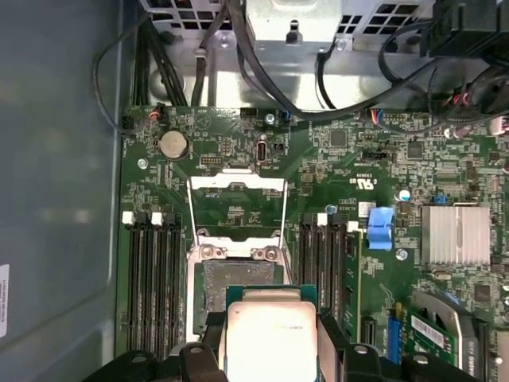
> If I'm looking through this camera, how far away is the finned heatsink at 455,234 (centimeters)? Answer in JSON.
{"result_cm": 22.2}
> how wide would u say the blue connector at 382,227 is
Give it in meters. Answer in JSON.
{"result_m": 0.017}
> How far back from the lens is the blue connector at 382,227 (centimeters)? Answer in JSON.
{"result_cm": 23.0}
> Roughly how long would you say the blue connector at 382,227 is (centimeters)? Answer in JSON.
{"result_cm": 3.1}
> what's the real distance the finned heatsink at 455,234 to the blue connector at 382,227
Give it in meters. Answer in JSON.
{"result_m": 0.050}
